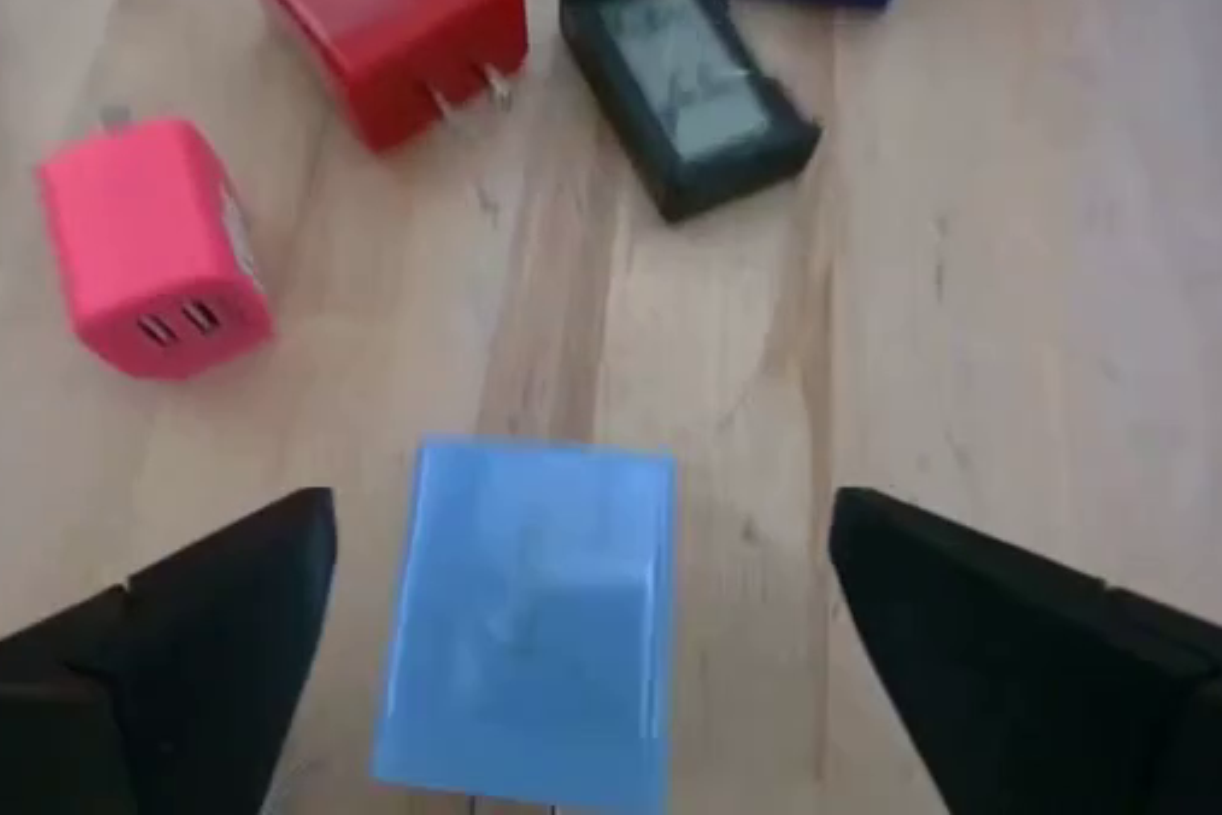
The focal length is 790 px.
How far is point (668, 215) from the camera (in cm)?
16.9
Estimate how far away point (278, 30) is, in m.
0.197
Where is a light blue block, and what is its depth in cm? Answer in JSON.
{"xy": [529, 661], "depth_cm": 11.6}
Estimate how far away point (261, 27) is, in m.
0.200
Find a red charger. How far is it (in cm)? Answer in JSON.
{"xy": [143, 208], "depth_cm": 14.4}
